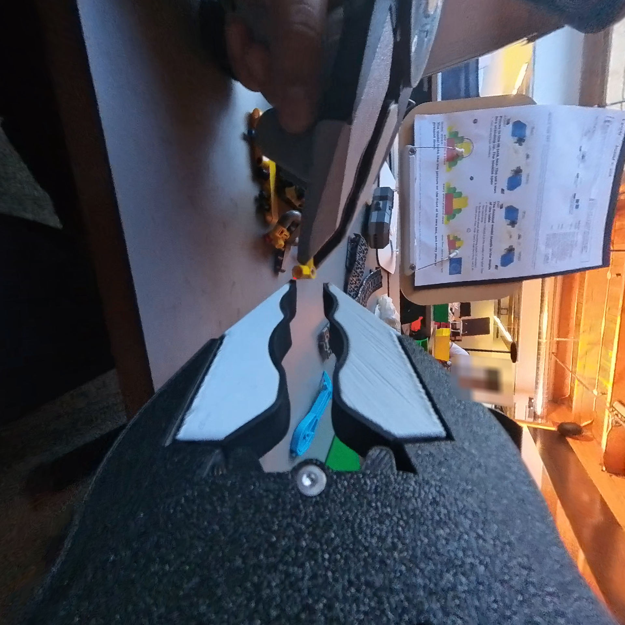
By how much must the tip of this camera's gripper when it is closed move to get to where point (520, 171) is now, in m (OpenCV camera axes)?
(0.363, -0.232, 0.304)

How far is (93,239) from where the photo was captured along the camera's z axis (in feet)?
0.42

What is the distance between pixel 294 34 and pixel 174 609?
0.593 feet

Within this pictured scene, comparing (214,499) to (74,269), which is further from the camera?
(74,269)

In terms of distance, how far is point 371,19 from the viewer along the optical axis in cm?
9.3

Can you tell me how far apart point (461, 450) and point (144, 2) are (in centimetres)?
22.4

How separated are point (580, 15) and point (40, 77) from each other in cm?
31.3

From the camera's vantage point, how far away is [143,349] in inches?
5.09

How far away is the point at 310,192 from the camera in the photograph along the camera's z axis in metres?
0.12

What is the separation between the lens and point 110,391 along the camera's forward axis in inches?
28.46

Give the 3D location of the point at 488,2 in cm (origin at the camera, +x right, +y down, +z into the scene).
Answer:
(29.4, -51.8, 43.8)

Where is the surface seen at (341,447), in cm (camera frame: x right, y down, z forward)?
(3.7, 16.9, 32.9)

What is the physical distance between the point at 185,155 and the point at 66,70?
0.05 meters

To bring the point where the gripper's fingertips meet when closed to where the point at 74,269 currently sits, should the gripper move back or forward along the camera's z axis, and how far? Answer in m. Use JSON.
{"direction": "forward", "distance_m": 0.049}

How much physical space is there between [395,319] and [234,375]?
481 millimetres

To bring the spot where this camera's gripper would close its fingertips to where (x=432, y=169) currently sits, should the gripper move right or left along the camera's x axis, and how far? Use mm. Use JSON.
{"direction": "right", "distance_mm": 207}

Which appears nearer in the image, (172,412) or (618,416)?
(172,412)

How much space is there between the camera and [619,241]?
4.14 meters

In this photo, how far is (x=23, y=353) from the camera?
0.17 m

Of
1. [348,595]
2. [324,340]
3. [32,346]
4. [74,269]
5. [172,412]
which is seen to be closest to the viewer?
[348,595]

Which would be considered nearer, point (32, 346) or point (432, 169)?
point (32, 346)

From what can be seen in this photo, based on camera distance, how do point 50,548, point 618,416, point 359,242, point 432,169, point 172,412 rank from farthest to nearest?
1. point 618,416
2. point 50,548
3. point 432,169
4. point 359,242
5. point 172,412

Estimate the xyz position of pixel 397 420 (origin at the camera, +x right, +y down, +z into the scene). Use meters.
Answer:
(0.022, 0.028, 0.068)

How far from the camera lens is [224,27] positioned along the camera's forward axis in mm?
154

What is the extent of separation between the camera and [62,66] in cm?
11.2

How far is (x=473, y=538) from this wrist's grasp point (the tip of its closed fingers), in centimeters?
12.4

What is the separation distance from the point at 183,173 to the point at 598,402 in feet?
22.57
